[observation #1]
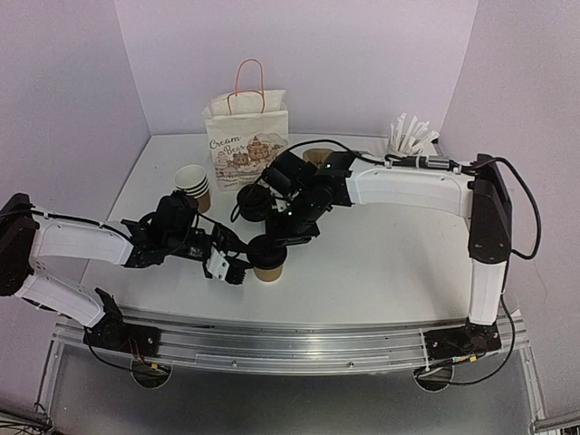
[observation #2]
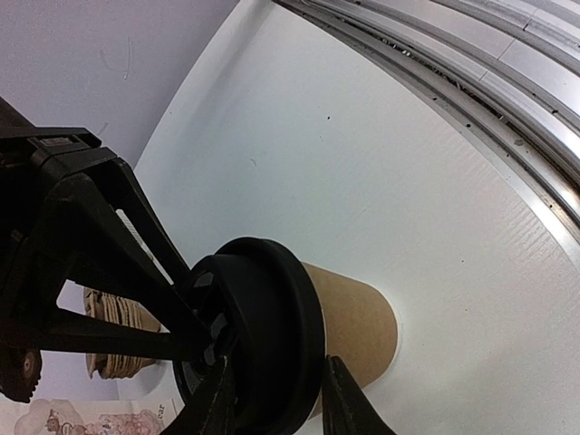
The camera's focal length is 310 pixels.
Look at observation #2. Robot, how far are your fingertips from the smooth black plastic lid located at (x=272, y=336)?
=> Around 14 mm
